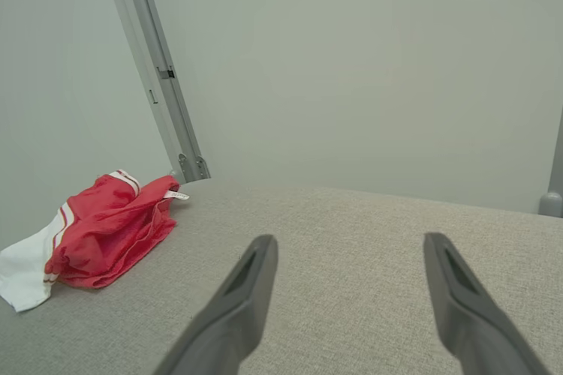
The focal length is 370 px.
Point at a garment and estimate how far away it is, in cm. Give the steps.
Position in the image: (111, 223)
Opposite edges: (10, 303), (171, 177)
Size in the image = √((171 - 10)² + (303 - 177)²) = 204 px
True size ≈ 24.6 cm
Distance = focal length · true size / size in the image = 370 · 24.6 / 204 = 44.6 cm
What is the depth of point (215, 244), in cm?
42.1
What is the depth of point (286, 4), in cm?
79.1
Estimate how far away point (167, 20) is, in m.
0.970
